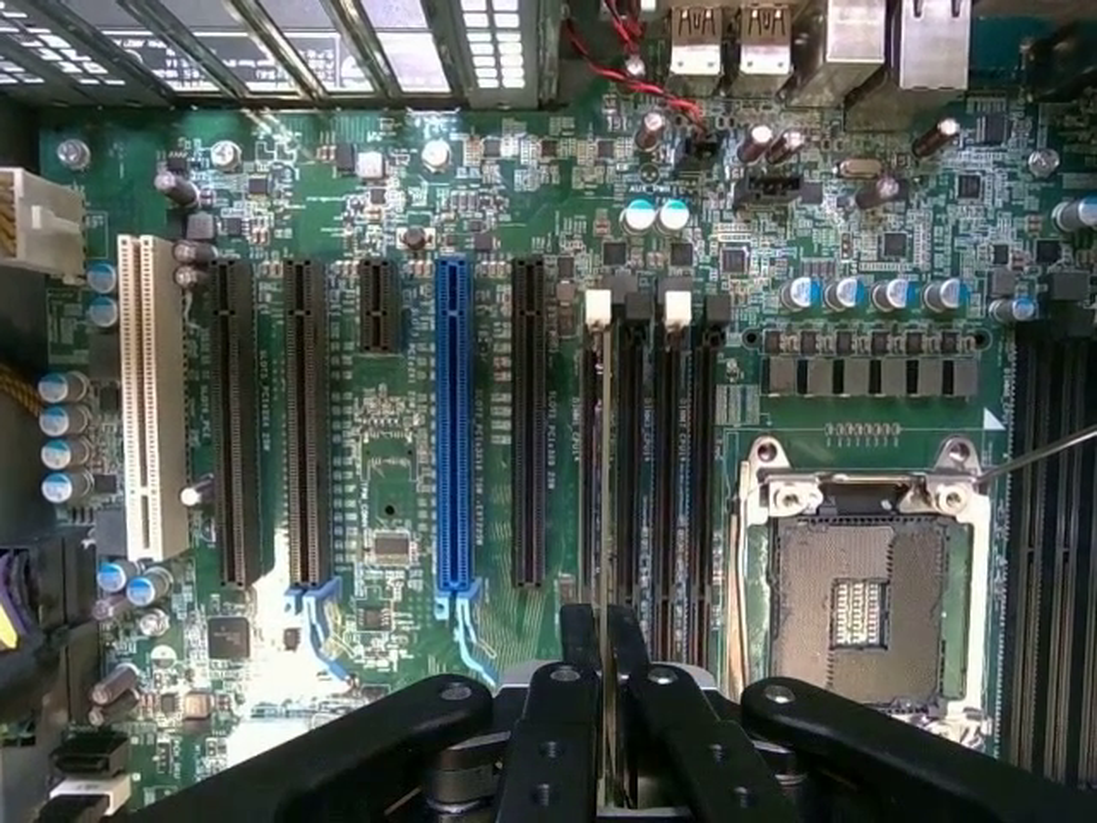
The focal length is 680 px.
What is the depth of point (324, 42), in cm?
15.4
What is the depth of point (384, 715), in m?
0.09
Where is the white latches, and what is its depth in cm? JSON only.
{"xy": [597, 309], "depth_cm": 17.2}
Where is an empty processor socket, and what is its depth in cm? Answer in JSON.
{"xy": [856, 607], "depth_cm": 19.4}
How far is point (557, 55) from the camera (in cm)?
16.0
